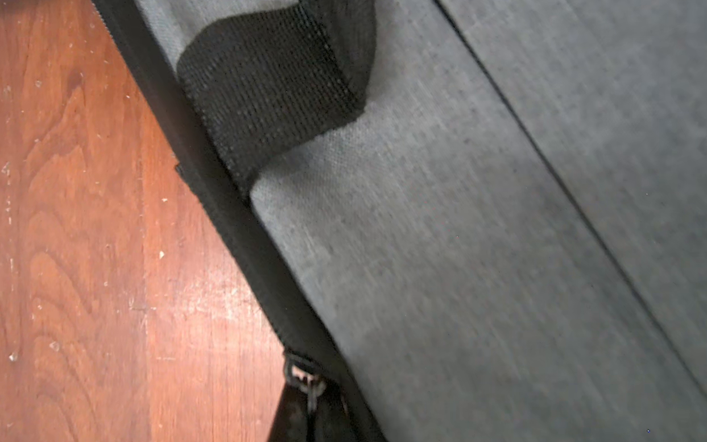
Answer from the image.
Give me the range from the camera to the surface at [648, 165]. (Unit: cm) 8.1
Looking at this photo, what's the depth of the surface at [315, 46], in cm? 9.0
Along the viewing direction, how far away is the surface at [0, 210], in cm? 15.8
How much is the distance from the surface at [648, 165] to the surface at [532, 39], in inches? 1.3
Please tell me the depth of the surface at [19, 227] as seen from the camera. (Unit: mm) 158
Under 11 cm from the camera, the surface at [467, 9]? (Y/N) Y
